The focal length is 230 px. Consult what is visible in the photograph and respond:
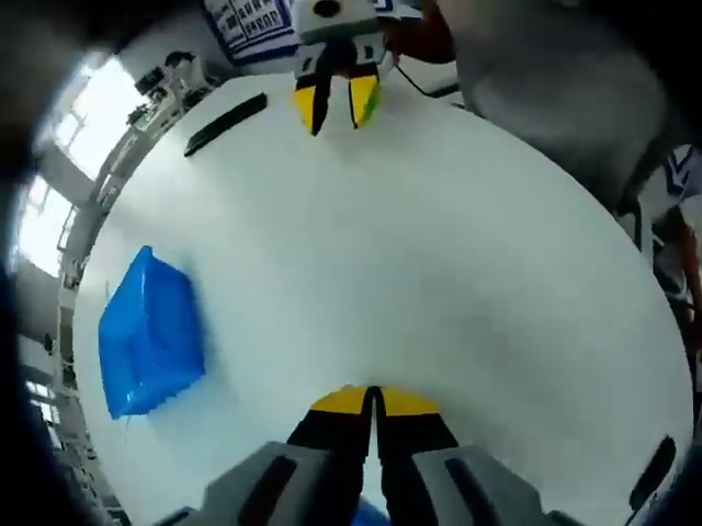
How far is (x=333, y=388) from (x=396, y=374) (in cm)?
3.9

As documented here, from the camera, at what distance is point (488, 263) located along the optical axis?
13.8 cm

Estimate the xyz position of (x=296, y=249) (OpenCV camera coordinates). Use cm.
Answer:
(-5.2, -2.6, 16.3)

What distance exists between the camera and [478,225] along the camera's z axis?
148mm

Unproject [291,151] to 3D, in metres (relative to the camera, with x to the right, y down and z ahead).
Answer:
(-0.079, -0.138, 0.202)

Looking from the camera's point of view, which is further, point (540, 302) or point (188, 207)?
point (188, 207)

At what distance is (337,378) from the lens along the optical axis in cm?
13.1

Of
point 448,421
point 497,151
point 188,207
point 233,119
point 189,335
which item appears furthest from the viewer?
point 233,119

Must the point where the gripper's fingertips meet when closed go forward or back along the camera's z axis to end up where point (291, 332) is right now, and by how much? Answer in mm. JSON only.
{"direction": "forward", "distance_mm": 20}

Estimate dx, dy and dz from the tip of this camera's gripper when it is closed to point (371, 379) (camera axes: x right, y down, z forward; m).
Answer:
(0.005, 0.006, 0.004)

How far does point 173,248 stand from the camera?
194 mm

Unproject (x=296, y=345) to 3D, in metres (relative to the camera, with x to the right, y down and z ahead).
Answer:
(-0.046, 0.040, 0.141)

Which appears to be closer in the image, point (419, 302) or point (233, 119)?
point (419, 302)

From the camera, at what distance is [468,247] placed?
144mm

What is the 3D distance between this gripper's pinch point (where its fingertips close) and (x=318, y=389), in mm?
32

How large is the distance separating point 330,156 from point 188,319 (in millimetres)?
194

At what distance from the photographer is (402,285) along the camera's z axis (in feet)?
0.468

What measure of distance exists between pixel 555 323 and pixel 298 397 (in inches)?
7.02

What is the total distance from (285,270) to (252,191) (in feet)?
0.336

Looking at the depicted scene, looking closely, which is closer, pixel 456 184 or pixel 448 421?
pixel 448 421

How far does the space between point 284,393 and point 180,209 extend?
26.6 centimetres

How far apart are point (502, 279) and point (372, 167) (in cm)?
13.5

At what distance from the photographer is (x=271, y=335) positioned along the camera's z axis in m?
0.146

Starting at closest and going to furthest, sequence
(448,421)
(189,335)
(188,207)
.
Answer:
(448,421)
(189,335)
(188,207)

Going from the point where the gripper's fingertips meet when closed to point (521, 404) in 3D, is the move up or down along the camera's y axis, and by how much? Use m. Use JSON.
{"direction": "down", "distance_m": 0.025}

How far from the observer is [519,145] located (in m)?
0.169

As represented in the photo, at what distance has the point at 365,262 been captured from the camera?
0.151 meters
